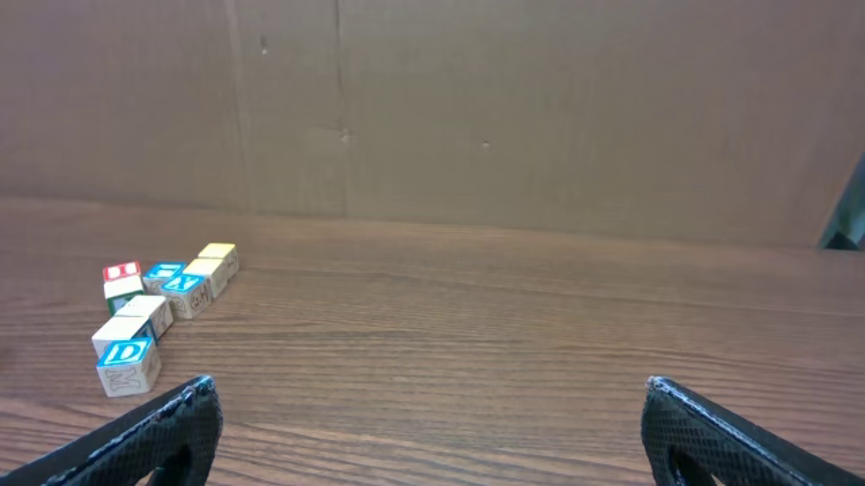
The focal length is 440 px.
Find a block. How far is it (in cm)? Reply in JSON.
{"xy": [130, 365], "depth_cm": 31.7}
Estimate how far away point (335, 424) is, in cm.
31.1
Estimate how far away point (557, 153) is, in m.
0.579
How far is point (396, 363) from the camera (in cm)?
36.9
